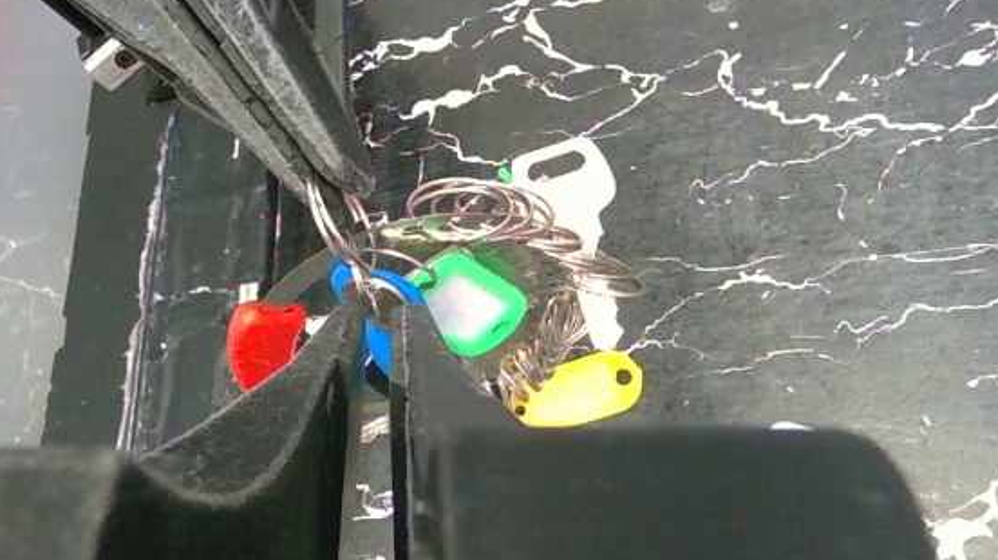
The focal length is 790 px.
(1) After mirroring the image left-to-right, on which side of the gripper, left or right, would the yellow tag @ (592,389) sit?
1: right
2: left
Solution: 2
(2) Which side of the gripper, right or left, faces away from the white tag @ (592,183) in the camera image?
1: right
2: left
Solution: 2
(3) To back off from the yellow tag @ (592,389), should the gripper head left or right in the camera's view?
1: right
2: left
Solution: 2
(4) If a printer prints this photo starting from its bottom edge, which of the white tag @ (592,183) or the yellow tag @ (592,389) gets printed first?
1: the white tag
2: the yellow tag
Solution: 2
(5) In image coordinates where y increases downward, which object has the bigger y value: the white tag @ (592,183) or the yellow tag @ (592,389)?
1: the white tag
2: the yellow tag
Solution: 2
